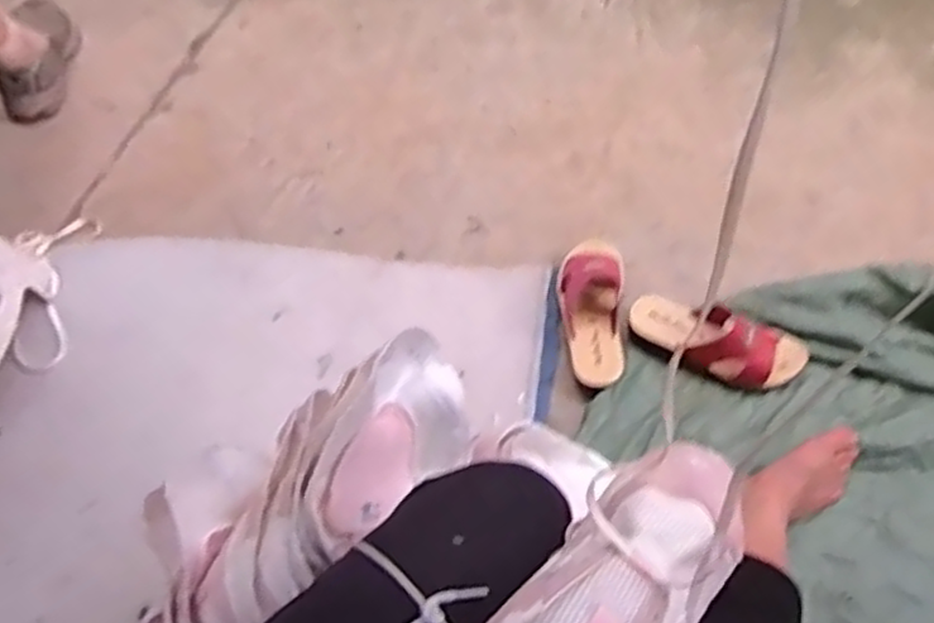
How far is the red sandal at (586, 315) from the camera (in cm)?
103.2
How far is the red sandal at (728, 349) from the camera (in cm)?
102.8
